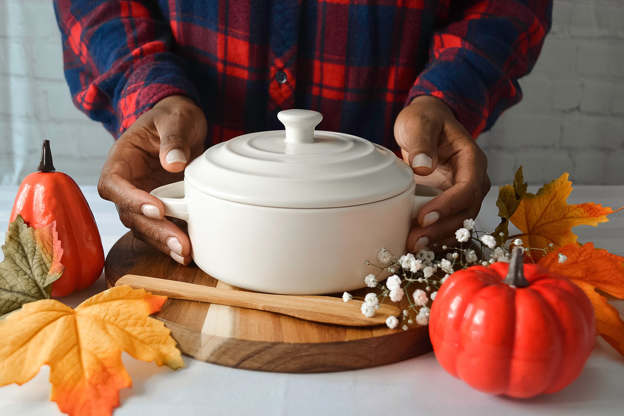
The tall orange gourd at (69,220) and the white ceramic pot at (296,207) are 0.193 m apart.
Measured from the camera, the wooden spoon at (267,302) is 0.521 m away.
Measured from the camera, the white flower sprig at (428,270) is 0.531 m away.
